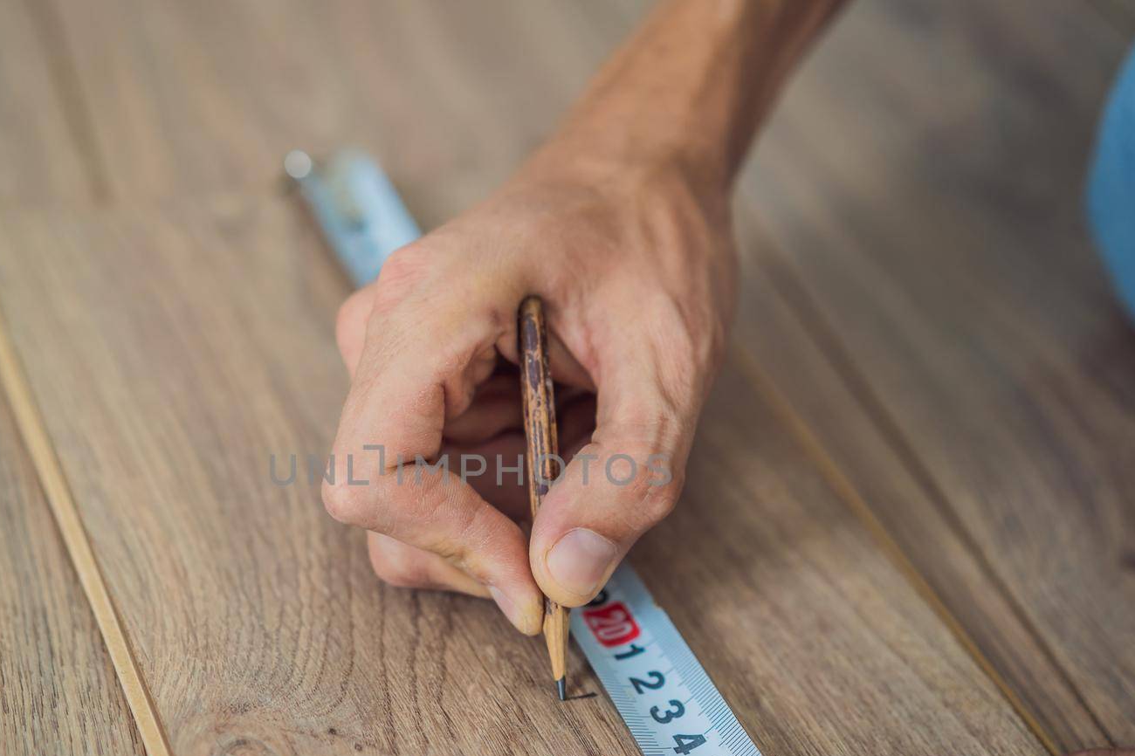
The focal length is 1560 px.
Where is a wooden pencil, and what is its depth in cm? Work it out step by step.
Position in the image: (543, 453)
Edge pixels: (532, 296), (560, 698)
Size in the image = sqrt((560 - 532)^2 + (698 - 296)^2) = 403 px
Physical size: about 9.7 cm
Depth = focal length * physical size / size in the image = 1560 * 9.7 / 403 = 37.5 cm
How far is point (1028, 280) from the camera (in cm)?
52.4
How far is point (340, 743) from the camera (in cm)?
35.7
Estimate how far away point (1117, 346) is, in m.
0.504
